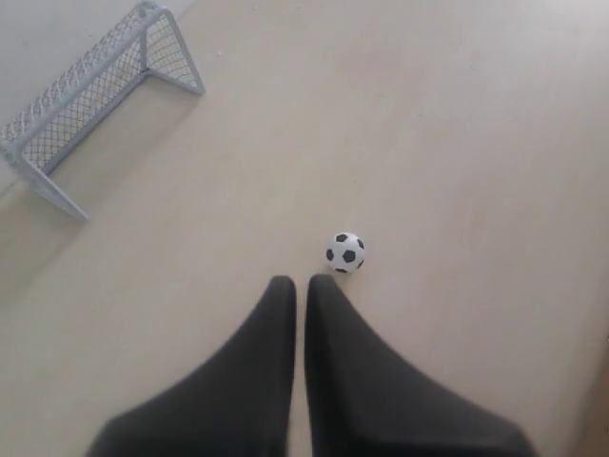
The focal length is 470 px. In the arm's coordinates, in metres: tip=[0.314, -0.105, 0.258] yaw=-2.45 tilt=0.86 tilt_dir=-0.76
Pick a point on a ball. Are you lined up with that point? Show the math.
Ball: at (345, 252)
Going straight down, the gripper lands at: (357, 419)
Error right in the picture ≈ -0.001 m
Error up in the picture ≈ 0.124 m
Picture right, in the arm's axes = (cos(yaw), sin(yaw)) = (cos(-2.45), sin(-2.45)) = (-0.770, -0.638)
Picture up, in the arm's axes = (-sin(yaw), cos(yaw)) = (0.638, -0.770)
Move = error right * picture right + error up * picture up = -0.001 * (-0.770, -0.638) + 0.124 * (0.638, -0.770) = (0.080, -0.095) m
Goal = tip + move = (0.314, -0.105) + (0.080, -0.095) = (0.394, -0.200) m
Distance to move = sqrt(0.080^2 + (-0.095)^2) = 0.124 m
Lined up (within 0.02 m)? 0.124 >= 0.02, so no
